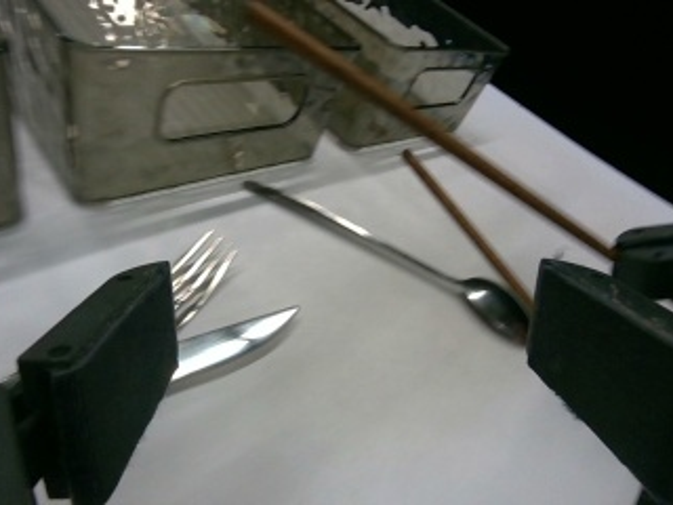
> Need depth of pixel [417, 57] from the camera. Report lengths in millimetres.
288 mm.
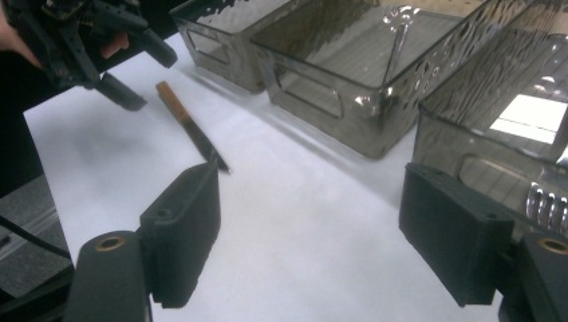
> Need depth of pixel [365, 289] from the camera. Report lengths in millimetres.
187 mm.
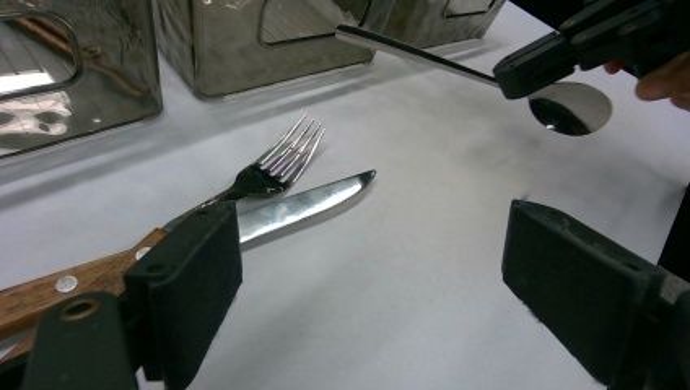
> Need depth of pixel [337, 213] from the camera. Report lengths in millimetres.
183 mm.
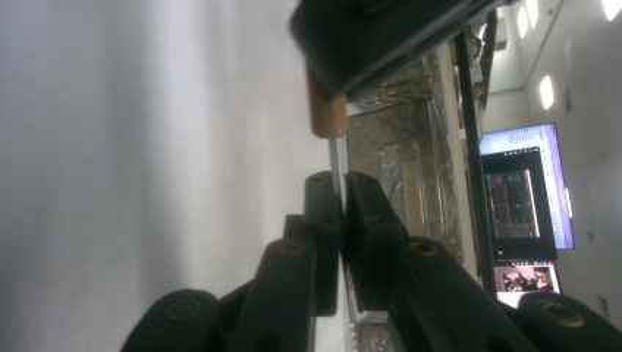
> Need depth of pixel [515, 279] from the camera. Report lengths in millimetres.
1619 mm.
